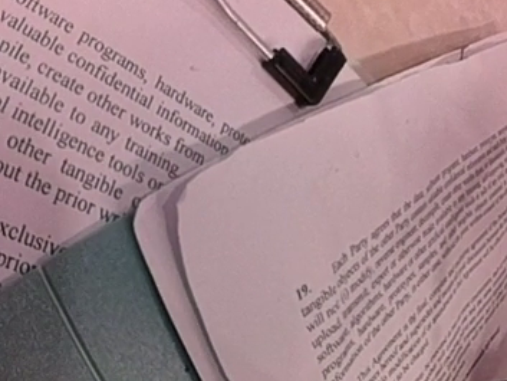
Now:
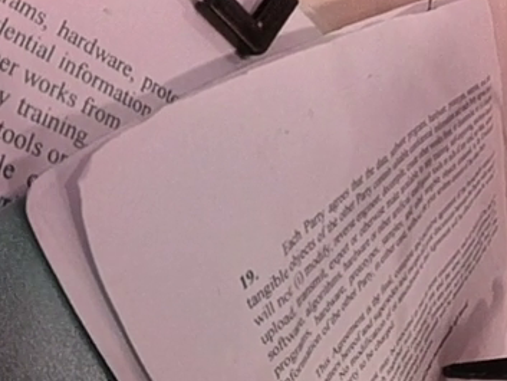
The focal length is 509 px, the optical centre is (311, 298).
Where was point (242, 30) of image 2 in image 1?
[299, 85]
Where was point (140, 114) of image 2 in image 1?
[219, 153]
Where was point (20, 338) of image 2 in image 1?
[121, 326]
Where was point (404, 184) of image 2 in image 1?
[438, 217]
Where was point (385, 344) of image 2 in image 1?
[420, 359]
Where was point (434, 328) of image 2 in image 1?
[466, 350]
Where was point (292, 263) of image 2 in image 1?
[339, 281]
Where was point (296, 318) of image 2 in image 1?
[342, 328]
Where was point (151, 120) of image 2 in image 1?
[231, 157]
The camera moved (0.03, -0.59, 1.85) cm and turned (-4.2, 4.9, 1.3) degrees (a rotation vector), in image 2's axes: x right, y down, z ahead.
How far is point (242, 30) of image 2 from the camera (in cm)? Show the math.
Same point in image 1: (299, 85)
Lens distortion: too large to triangulate
Depth by eye ≈ 8.3 cm
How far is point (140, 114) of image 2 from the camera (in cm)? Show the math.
Same point in image 1: (219, 153)
Lens distortion: too large to triangulate
Depth by eye ≈ 7.3 cm
